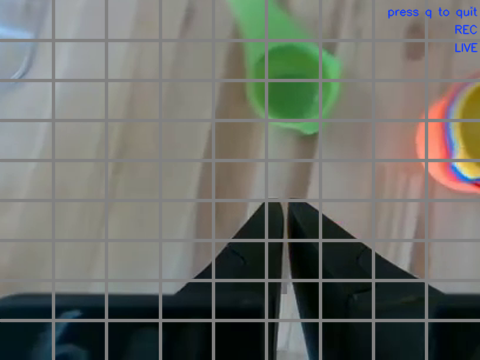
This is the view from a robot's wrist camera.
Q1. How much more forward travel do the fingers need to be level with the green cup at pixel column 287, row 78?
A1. 21.6 centimetres

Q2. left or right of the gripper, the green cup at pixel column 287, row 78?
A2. right

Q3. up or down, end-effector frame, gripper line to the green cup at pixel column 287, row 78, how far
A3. 0.6 centimetres up

